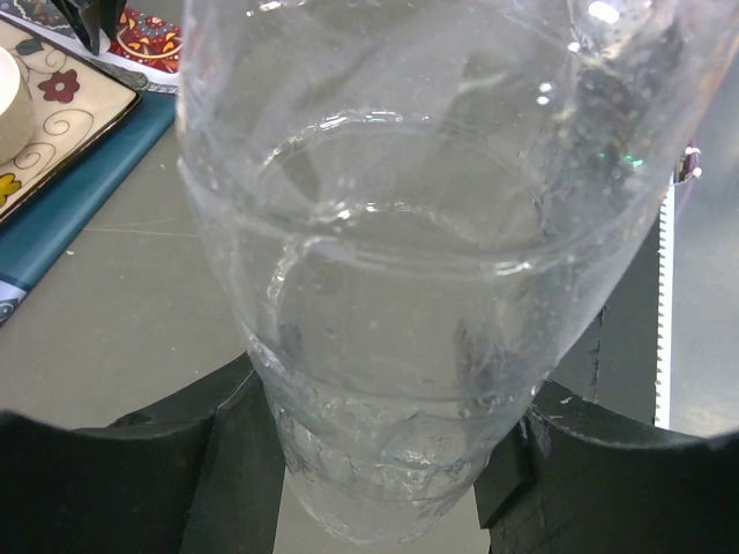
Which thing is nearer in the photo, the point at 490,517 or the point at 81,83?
the point at 490,517

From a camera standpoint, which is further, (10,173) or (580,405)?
(10,173)

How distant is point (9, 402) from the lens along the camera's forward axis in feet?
1.09

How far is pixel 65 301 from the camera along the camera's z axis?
0.37 metres

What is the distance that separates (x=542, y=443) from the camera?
78mm

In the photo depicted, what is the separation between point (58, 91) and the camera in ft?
1.44

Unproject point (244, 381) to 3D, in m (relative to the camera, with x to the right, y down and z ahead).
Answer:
(-0.029, 0.023, 0.098)

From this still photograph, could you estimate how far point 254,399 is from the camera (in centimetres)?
9.8

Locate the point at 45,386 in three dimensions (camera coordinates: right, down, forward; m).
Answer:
(-0.251, 0.082, 0.339)

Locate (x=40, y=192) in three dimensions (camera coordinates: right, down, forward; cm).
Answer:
(-29.7, -7.6, 39.6)

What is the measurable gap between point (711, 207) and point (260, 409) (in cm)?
55.1

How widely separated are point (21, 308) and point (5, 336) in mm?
24

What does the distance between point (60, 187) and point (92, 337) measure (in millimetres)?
147

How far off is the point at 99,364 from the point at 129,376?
0.03 m

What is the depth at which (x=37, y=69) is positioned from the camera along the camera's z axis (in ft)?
1.46

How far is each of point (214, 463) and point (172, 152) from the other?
1.410 ft

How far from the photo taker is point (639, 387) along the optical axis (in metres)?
0.38

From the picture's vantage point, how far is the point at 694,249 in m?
0.45

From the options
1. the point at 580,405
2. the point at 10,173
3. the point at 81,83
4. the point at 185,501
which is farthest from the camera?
the point at 81,83

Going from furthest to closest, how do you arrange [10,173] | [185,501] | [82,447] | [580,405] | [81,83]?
[81,83] > [10,173] > [580,405] > [185,501] > [82,447]

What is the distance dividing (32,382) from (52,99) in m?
0.28

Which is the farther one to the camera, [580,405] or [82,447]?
[580,405]

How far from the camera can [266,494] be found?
0.355 feet
